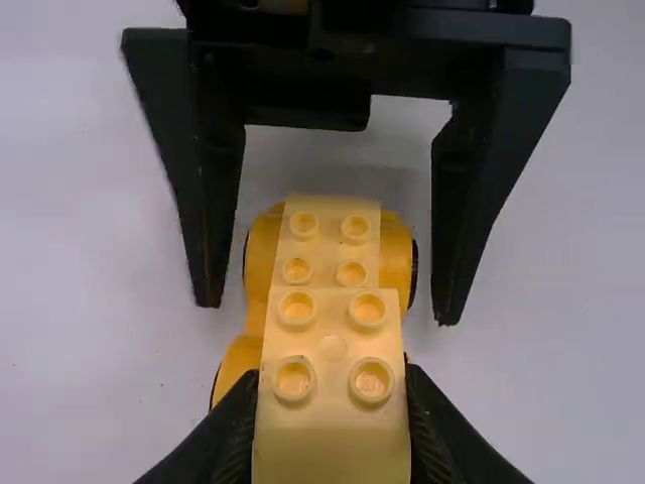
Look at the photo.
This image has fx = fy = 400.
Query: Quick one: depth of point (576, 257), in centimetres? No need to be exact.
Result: 17 centimetres
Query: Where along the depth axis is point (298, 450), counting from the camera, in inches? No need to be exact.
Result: 3 inches
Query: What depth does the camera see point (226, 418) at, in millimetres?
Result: 68 millimetres
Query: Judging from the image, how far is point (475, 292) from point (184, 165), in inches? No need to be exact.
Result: 5 inches
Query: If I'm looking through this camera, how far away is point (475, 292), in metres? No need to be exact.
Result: 0.16 metres
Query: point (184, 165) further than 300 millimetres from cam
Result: No
